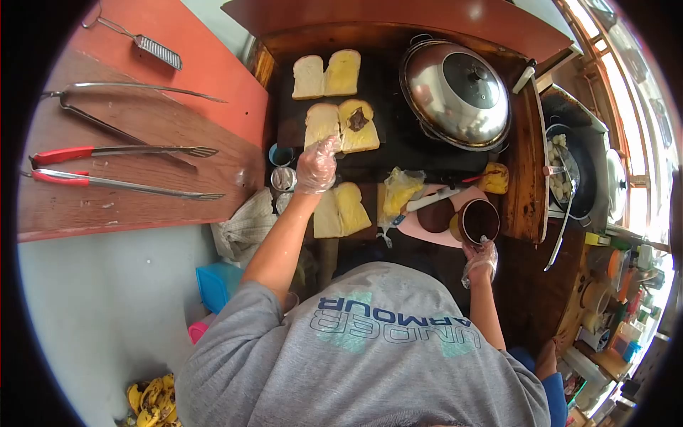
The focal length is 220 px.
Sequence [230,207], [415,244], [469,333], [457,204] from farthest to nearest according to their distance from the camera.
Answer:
[415,244] → [457,204] → [230,207] → [469,333]

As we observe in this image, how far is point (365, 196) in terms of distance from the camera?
2.202ft

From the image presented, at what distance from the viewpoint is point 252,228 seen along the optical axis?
1.702 feet

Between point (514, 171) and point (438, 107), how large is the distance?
0.341 metres

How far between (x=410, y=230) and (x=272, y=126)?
54.5 cm

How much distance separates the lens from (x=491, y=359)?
20.8 cm

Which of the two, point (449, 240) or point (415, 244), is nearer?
point (449, 240)

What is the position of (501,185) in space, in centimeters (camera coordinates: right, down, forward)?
(49.0, -11.5, 59.8)

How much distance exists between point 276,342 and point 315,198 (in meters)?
0.307

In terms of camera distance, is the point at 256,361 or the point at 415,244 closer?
the point at 256,361

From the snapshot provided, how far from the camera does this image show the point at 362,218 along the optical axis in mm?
674

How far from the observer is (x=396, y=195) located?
25.33 inches

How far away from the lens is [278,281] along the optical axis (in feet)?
1.276

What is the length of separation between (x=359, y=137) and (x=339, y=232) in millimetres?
297

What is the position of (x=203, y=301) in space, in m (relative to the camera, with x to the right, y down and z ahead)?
(-0.426, 0.231, 0.487)

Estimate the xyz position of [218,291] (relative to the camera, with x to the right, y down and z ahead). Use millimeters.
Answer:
(-333, 177, 450)

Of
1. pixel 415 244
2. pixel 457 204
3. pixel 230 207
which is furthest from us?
pixel 415 244

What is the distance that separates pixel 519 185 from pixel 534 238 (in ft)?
0.588

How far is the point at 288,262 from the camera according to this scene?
41.1cm

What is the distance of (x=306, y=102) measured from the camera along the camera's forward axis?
0.544 metres

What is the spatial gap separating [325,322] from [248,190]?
0.448m

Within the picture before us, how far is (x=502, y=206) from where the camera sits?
61.7cm

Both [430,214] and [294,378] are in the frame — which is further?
[430,214]
